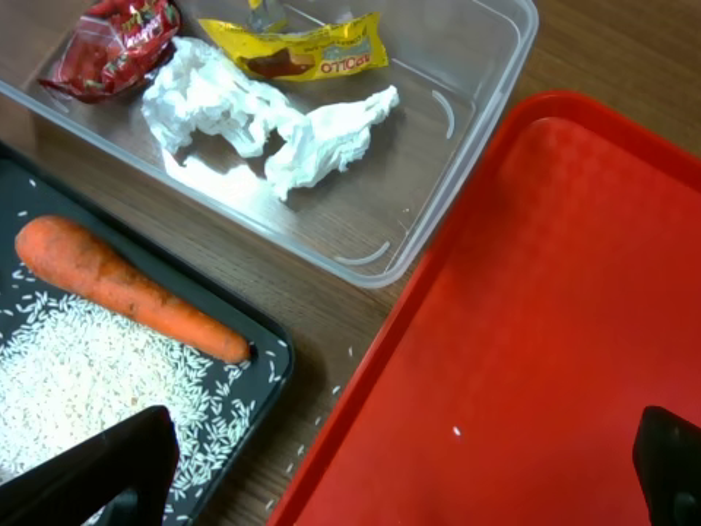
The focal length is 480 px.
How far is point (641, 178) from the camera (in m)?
0.347
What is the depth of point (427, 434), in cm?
30.1
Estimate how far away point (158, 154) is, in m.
0.326
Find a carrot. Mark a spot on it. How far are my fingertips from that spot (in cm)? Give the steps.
Where the fingertips would meet: pixel (404, 432), depth: about 9.5 cm
Carrot: pixel (63, 253), depth: about 27.6 cm
Ahead = object depth - fingertip depth = 27.6 - 9.5 = 18.1 cm
Right of the fingertips: about -20.2 cm
Down from the fingertips: about -4.0 cm
Straight-line distance = sqrt(ahead^2 + right^2 + down^2) = sqrt(18.1^2 + (-20.2)^2 + (-4.0)^2) = 27.4 cm
